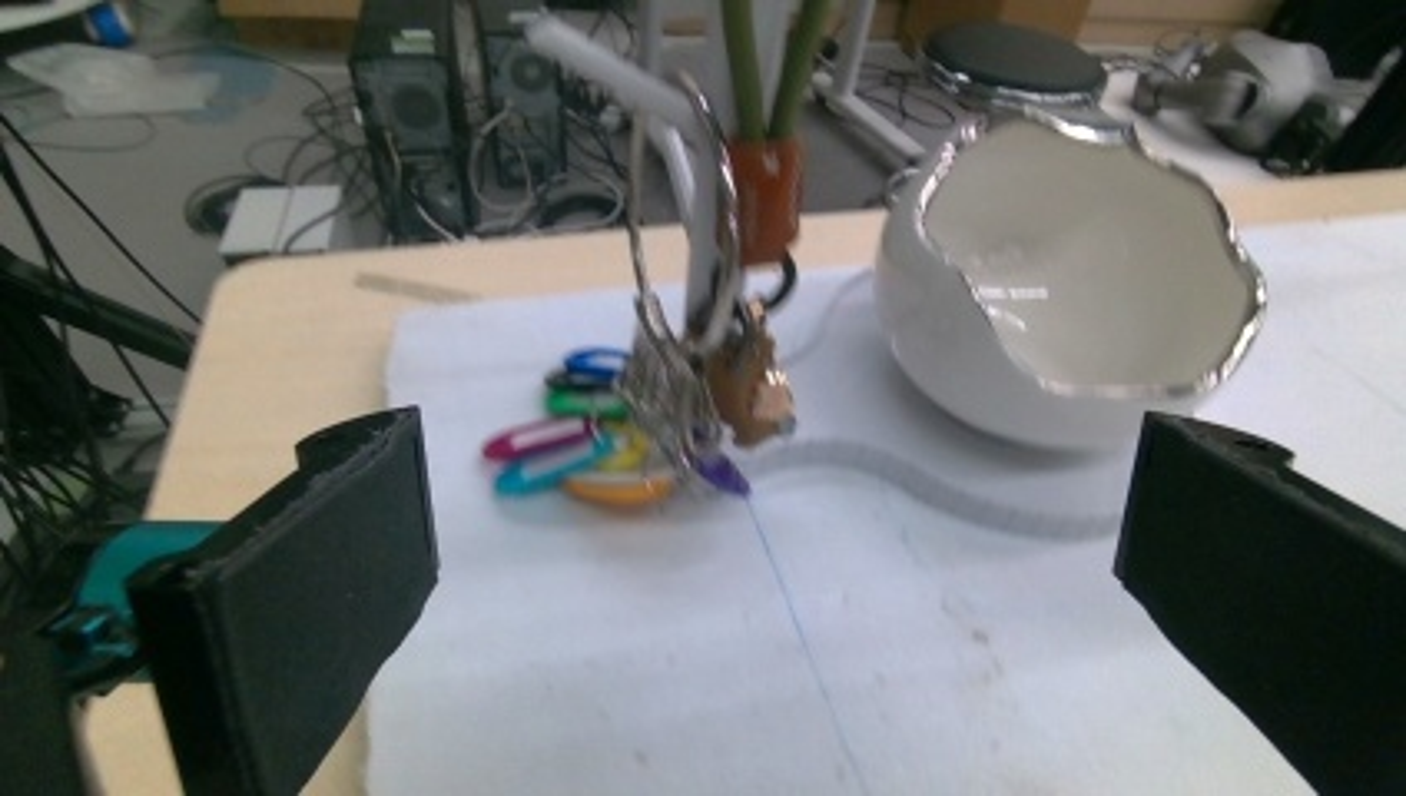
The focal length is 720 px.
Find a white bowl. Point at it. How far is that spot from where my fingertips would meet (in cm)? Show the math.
Where the fingertips would meet: at (764, 445), depth ~ 11.4 cm
White bowl: at (1072, 286), depth ~ 31.7 cm
Ahead = object depth - fingertip depth = 31.7 - 11.4 = 20.3 cm
Right of the fingertips ~ 15.4 cm
Down from the fingertips ~ -5.7 cm
Distance = sqrt(ahead**2 + right**2 + down**2) = sqrt(20.3**2 + 15.4**2 + (-5.7)**2) = 26.1 cm
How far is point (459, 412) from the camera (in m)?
0.30
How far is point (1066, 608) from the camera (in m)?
0.26
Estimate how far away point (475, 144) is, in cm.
143.8
